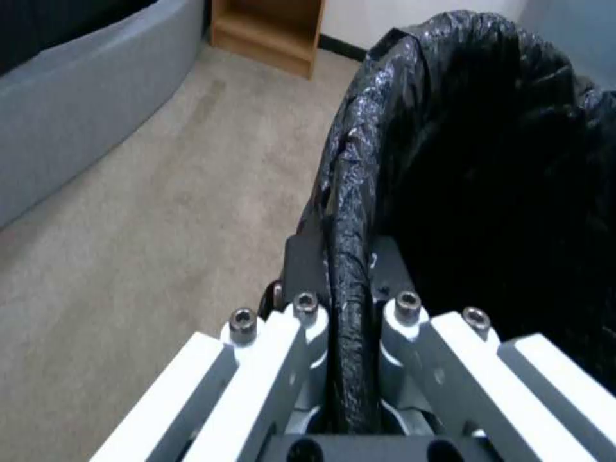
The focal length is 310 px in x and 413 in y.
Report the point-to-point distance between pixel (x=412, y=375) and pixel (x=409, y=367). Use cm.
0.2 centimetres
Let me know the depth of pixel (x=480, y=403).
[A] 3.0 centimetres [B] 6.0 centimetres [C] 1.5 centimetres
B
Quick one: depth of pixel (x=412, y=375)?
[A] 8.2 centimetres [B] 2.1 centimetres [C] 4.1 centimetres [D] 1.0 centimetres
A
